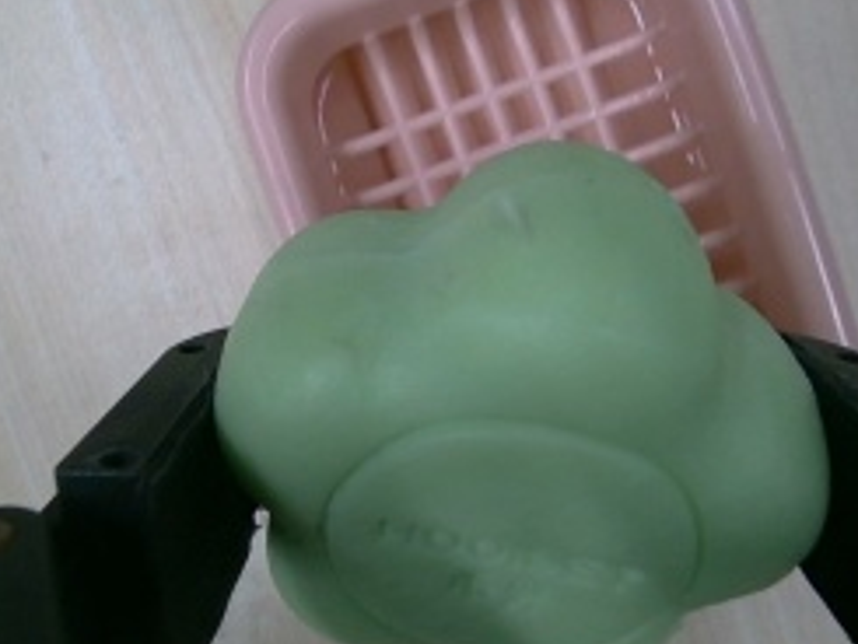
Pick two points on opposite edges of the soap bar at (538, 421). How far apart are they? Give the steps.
Physical size ≈ 5.4 cm
Opposite edges: (272, 524), (772, 332)
Apparent size = sqrt((772 - 272)^2 + (524 - 332)^2) = 536 px
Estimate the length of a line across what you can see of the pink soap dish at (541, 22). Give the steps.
Physical size ≈ 8.9 cm
Opposite edges: (257, 21), (783, 125)
Apparent size = sqrt((783 - 257)^2 + (125 - 21)^2) = 536 px
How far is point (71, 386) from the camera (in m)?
0.167
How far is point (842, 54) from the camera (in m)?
0.154
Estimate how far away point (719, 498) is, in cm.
6.8
